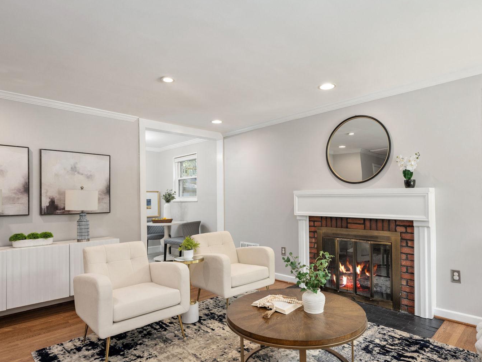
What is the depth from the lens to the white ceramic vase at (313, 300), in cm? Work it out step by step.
Opposite edges: (317, 290), (317, 314)
Actual span across the view ≈ 15.9 cm
Span in pixels = 314 − 290 = 24 px
Focal length ≈ 310 px
Depth = focal length × actual span ÷ span in pixels = 310 × 15.9 ÷ 24 = 205.4 cm
